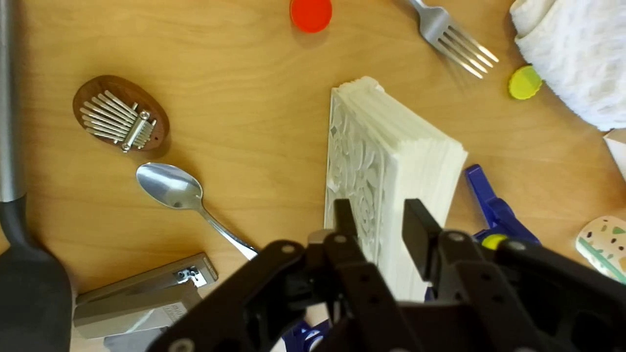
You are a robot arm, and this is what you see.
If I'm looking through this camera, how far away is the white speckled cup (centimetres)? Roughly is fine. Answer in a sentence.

From where the picture was taken, the white speckled cup is about 42 cm away.

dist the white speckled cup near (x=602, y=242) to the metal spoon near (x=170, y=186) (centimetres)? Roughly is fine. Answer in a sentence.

The vector from the white speckled cup near (x=602, y=242) to the metal spoon near (x=170, y=186) has a length of 48 cm.

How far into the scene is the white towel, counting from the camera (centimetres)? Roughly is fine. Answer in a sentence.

From where the picture was taken, the white towel is about 32 cm away.

